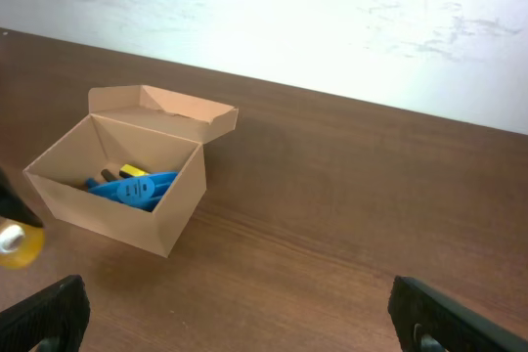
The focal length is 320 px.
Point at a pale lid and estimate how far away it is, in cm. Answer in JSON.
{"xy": [196, 118], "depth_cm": 57.6}
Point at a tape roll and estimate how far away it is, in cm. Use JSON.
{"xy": [17, 239], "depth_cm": 33.6}
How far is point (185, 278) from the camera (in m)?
0.415
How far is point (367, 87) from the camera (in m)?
0.682
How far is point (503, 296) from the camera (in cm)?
40.7
